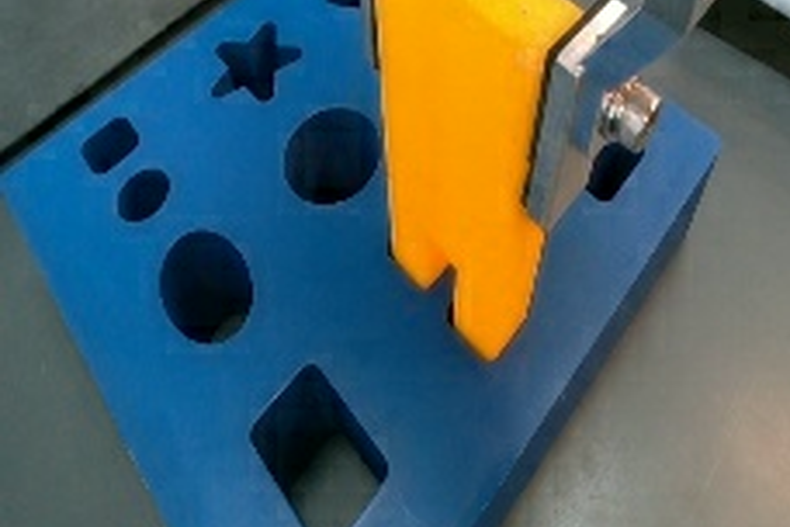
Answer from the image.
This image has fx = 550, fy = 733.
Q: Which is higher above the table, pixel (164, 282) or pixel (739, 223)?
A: Pixel (164, 282) is higher.
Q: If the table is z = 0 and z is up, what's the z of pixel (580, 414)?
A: It's 0.0 centimeters up.
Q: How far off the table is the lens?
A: The camera is at 22.4 centimeters.
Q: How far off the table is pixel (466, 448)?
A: Its height is 4.7 centimeters.
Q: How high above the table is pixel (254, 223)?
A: Its height is 4.9 centimeters.
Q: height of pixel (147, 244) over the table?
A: Its height is 4.9 centimeters.
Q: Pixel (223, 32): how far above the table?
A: Its height is 4.9 centimeters.
